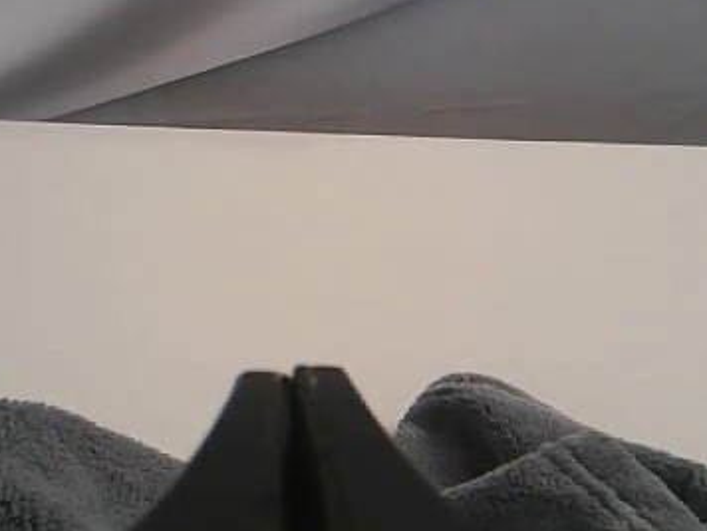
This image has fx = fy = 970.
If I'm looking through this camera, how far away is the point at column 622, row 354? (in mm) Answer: 486 millimetres.
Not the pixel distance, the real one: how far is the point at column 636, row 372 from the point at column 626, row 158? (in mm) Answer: 253 millimetres.
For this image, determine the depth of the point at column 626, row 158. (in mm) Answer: 687 millimetres.
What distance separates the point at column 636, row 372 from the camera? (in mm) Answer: 473 millimetres.
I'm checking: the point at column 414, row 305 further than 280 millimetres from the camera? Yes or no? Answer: Yes.
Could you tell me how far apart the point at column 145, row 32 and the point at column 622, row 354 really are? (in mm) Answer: 763 millimetres.
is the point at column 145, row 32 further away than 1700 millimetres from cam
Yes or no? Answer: No.
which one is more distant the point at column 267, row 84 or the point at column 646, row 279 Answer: The point at column 267, row 84.
